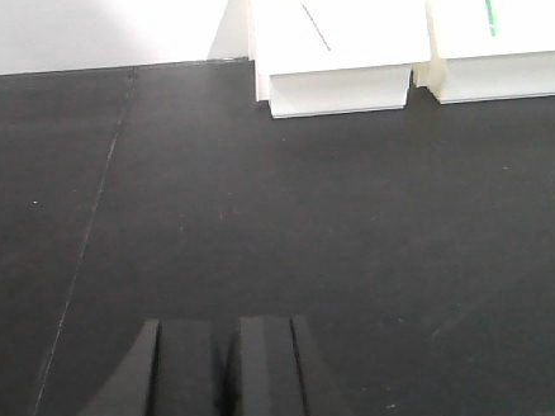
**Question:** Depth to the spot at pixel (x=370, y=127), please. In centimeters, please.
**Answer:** Around 58 cm

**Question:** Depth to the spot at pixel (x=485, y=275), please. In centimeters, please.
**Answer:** Around 39 cm

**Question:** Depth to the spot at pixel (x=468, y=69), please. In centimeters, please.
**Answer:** Around 60 cm

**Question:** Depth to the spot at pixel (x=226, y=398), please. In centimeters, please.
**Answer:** Around 9 cm

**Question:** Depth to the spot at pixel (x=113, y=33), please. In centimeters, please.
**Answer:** Around 76 cm

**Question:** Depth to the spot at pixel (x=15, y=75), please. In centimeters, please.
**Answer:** Around 76 cm

